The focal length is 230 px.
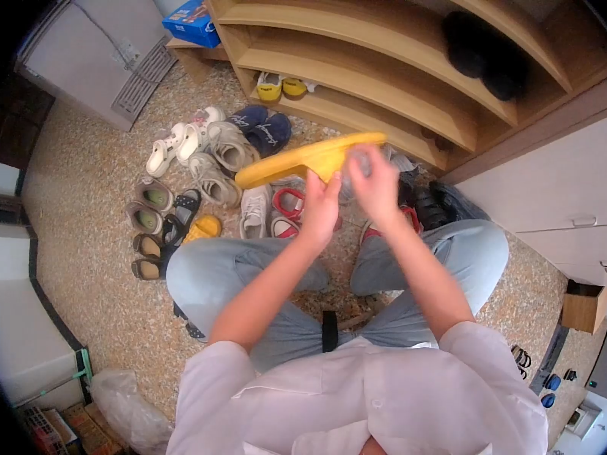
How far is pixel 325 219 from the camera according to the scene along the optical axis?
1.063 feet

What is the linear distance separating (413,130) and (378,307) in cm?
58.8

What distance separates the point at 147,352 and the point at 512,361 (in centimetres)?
119.0

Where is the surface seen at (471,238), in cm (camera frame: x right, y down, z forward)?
(30.4, 1.8, 34.4)

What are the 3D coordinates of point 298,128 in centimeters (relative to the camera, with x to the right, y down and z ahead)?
(-2.3, -35.4, 78.0)

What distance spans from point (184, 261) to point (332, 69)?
1.970ft

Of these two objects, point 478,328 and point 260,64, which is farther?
point 260,64

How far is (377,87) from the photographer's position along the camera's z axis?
0.53 metres

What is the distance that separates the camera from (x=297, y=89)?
0.67m

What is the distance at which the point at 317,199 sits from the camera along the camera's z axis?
32.7 cm

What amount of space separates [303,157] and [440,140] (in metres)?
0.61

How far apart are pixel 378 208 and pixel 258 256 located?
0.25m

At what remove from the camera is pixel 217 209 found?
0.77 m

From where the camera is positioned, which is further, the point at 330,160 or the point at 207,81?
the point at 207,81

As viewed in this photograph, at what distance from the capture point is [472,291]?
332 millimetres

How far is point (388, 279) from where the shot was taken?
1.765 ft

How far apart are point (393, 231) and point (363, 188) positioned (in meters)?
0.07

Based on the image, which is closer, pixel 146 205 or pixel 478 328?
pixel 478 328

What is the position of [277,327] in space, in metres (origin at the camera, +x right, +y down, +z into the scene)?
(-0.050, 0.182, 0.399)

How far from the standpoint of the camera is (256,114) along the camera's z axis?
75.0 centimetres

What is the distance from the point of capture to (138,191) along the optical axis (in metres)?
0.74

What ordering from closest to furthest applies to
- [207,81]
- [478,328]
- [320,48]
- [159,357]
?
[478,328]
[320,48]
[159,357]
[207,81]

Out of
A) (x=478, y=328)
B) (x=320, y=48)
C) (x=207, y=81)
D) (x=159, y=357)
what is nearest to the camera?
(x=478, y=328)
